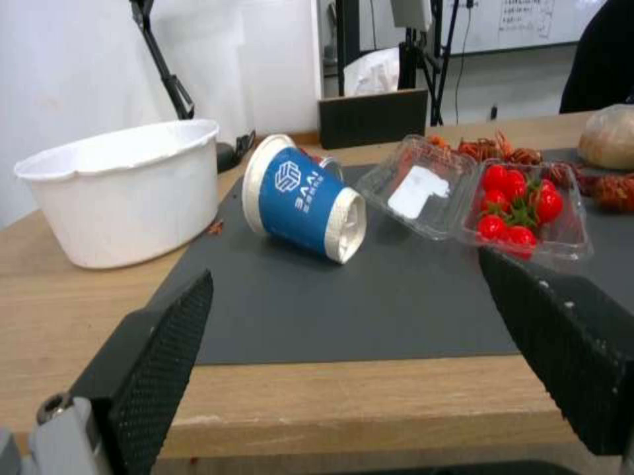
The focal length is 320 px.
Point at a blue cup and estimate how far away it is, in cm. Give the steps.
Position in the image: (300, 198)
Edges: (245, 175), (367, 219)
Size in the image = sqrt((367 - 245)**2 + (219 - 175)**2) = 130 px
Actual size ~ 13.3 cm
Depth = focal length * actual size / size in the image = 320 * 13.3 / 130 = 32.7 cm
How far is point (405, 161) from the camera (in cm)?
43.4
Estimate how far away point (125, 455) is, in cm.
6.9
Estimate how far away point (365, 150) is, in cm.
66.8
